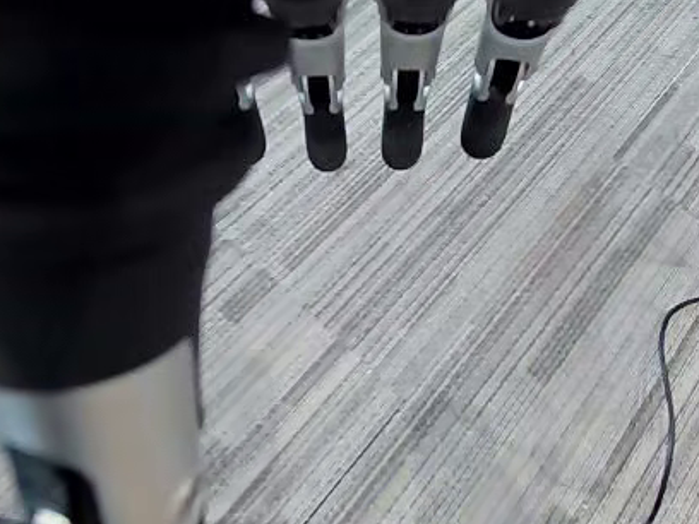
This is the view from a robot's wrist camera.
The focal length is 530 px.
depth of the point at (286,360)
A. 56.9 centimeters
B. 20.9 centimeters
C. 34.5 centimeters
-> A
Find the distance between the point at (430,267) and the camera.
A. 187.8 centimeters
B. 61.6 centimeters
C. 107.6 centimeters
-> B
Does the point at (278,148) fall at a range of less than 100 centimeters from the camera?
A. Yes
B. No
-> A
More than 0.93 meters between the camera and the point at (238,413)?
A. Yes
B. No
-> B
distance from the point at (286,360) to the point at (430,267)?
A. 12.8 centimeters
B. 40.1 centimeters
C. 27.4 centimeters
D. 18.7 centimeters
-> D
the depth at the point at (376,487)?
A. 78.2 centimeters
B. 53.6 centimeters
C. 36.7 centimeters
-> B
